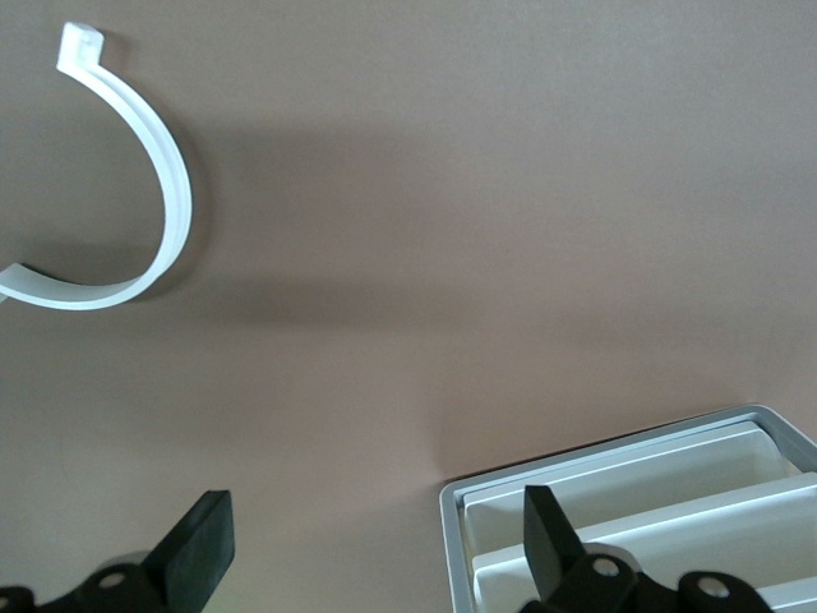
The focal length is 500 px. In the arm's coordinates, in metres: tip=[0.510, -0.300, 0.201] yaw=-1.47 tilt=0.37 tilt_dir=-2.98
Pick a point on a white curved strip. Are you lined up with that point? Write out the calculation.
White curved strip: pixel (81, 50)
Spot straight below the gripper: (388, 271)
Gap right in the picture ≈ -0.164 m
Gap up in the picture ≈ 0.142 m
Picture right, in the arm's axes = (cos(yaw), sin(yaw)) = (cos(-1.47), sin(-1.47)) = (0.101, -0.995)
Picture up, in the arm's axes = (-sin(yaw), cos(yaw)) = (0.995, 0.101)
Move = gap right × picture right + gap up × picture up = -0.164 × (0.101, -0.995) + 0.142 × (0.995, 0.101) = (0.125, 0.178) m
Goal = tip + move = (0.510, -0.300) + (0.125, 0.178) = (0.635, -0.122) m
Distance to move = √(0.125² + 0.178²) = 0.218 m
Lined up (within 0.02 m)? 0.218 ≥ 0.02, so no
